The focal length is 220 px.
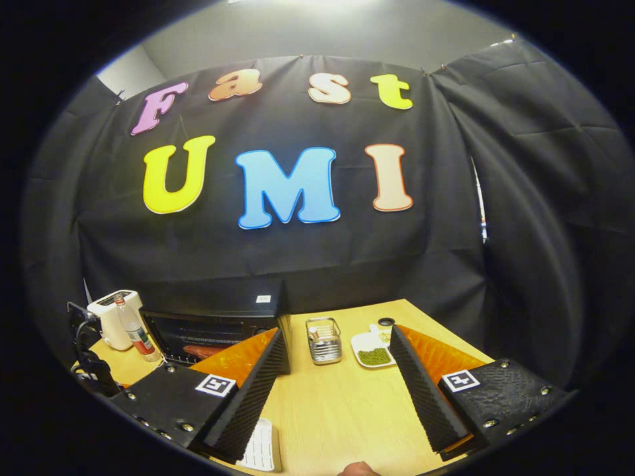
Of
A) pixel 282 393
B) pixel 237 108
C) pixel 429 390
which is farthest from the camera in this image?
pixel 237 108

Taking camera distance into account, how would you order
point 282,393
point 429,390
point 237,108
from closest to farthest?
point 429,390 < point 282,393 < point 237,108

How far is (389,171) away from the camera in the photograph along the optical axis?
0.76 meters

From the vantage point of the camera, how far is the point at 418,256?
0.77m

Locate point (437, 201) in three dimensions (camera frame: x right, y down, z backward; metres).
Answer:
(0.496, -0.175, -0.776)

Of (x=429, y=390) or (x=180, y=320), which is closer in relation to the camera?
(x=429, y=390)

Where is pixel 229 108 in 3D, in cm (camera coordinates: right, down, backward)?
(-38.8, -62.4, -68.9)

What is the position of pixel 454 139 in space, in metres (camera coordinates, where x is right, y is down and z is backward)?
(0.657, -0.560, -0.777)

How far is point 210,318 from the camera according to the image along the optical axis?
0.34 meters

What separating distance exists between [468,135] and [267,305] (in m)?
1.16

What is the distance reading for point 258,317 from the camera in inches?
13.89

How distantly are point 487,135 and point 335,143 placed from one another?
73.1 cm

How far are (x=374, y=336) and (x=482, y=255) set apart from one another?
0.70 meters

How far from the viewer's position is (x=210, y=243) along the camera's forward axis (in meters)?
0.69

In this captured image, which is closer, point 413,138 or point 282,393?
point 282,393

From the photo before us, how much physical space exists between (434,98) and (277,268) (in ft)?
4.12

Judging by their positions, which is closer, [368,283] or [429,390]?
[429,390]

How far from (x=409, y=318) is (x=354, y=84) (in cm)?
113.8

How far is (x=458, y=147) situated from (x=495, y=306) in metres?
0.87

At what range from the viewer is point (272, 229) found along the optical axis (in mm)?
716

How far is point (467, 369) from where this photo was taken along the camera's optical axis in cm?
6.3

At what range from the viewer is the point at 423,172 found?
0.78m

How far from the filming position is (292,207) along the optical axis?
71.7 centimetres
